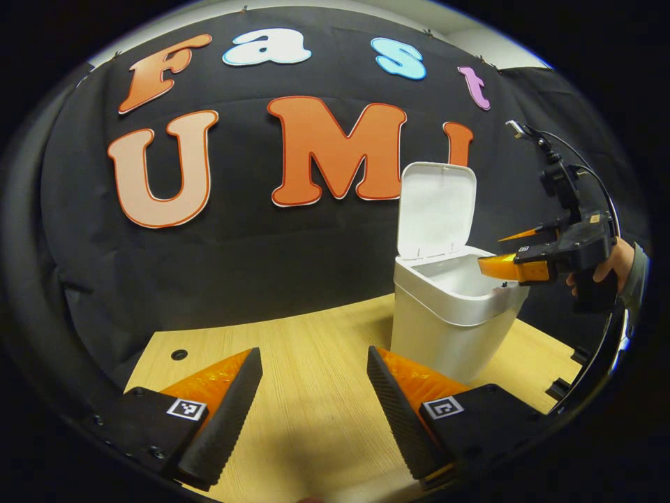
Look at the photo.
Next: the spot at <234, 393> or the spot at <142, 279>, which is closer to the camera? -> The spot at <234, 393>.
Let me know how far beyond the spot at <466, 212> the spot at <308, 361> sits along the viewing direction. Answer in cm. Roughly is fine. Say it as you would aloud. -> Seven centimetres.
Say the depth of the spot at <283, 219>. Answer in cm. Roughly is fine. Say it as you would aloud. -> Fifty-two centimetres.
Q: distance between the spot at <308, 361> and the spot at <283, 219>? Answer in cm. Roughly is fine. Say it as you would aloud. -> Forty centimetres.
